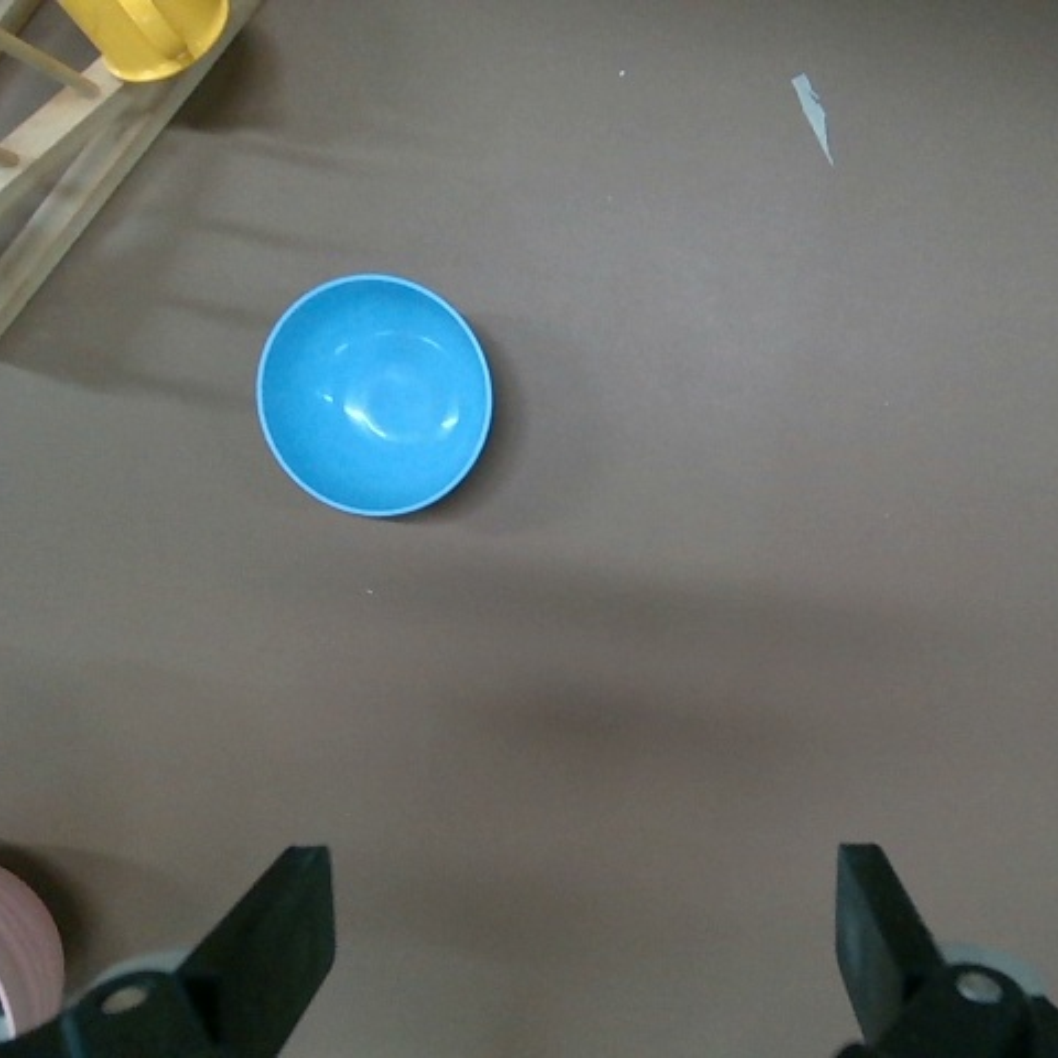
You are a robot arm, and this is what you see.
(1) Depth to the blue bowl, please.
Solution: about 514 millimeters
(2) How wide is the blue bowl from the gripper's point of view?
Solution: about 133 millimeters
